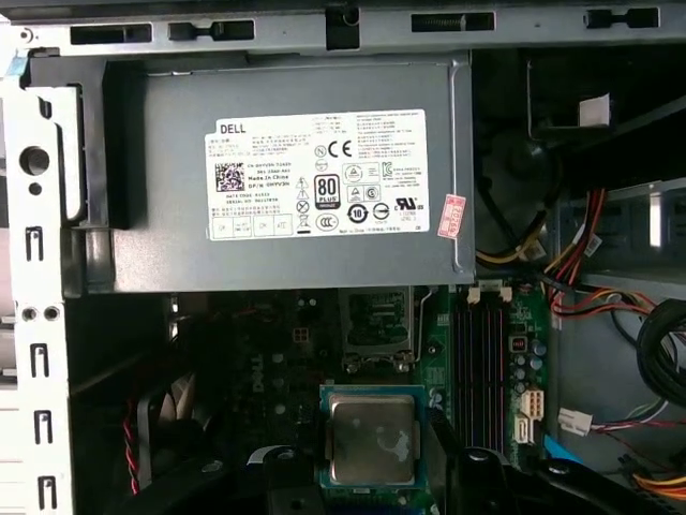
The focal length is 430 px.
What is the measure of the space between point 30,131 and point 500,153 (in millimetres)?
267

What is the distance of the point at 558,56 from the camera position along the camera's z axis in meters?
0.145

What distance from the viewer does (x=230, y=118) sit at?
14.8 cm

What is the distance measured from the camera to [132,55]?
13.9cm

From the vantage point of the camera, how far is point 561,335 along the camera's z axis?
30.3cm

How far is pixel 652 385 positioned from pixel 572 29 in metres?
0.229

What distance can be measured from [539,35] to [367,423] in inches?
5.59

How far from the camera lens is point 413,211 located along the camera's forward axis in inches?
5.86

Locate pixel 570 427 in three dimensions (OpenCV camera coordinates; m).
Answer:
(0.159, 0.115, 0.293)

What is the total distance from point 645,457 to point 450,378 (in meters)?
0.157

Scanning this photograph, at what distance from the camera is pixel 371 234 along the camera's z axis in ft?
0.490

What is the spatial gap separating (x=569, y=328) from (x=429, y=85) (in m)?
0.233

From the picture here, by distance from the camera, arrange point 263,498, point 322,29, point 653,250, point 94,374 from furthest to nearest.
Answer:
point 653,250 → point 94,374 → point 322,29 → point 263,498

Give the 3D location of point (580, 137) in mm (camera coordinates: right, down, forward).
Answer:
(86, -46, 153)

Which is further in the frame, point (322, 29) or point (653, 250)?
point (653, 250)

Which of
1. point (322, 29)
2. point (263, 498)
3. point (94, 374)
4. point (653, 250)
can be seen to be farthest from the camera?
point (653, 250)

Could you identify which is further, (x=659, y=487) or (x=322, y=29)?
(x=659, y=487)

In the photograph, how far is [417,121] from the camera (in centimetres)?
14.7

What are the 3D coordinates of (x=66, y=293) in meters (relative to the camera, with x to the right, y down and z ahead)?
(-0.091, 0.010, 0.139)

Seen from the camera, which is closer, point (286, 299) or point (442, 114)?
point (442, 114)

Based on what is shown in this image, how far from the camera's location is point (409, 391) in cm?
15.2

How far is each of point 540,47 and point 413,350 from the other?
0.195 metres

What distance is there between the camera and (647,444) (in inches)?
11.98
